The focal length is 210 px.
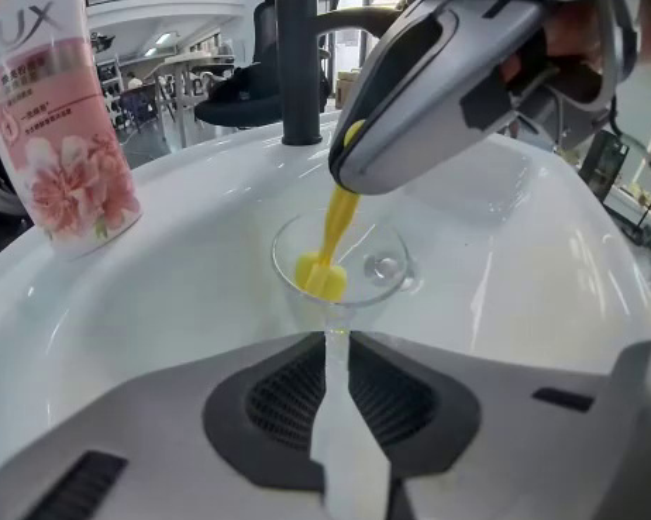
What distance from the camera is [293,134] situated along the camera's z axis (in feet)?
0.632

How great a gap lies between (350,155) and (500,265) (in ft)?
0.884

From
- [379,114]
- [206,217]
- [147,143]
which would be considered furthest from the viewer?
[147,143]

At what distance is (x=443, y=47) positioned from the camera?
4.4 centimetres

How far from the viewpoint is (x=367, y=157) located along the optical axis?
7.5 centimetres

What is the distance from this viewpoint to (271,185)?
15.2cm

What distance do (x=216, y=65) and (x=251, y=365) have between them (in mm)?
1250

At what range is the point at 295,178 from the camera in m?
0.164

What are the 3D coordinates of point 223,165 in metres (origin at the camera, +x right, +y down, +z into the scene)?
(-0.090, -0.080, 0.162)

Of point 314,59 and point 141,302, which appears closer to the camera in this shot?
point 141,302

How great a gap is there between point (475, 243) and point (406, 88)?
0.272 meters

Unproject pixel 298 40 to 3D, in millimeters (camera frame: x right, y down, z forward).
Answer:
(-27, -191, 125)

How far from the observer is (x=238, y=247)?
126 millimetres

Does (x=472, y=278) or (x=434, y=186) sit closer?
(x=472, y=278)

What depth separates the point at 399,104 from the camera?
2.39 inches

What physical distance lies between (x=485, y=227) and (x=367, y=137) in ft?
0.987

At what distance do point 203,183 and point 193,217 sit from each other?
0.132ft

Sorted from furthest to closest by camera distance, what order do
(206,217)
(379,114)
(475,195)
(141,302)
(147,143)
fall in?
1. (147,143)
2. (475,195)
3. (206,217)
4. (141,302)
5. (379,114)

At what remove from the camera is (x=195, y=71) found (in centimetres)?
65.6

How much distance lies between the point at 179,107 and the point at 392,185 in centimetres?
193.0

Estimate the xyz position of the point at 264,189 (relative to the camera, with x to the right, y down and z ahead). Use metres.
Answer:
(-0.046, -0.052, 0.148)

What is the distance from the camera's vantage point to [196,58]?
3.282 ft
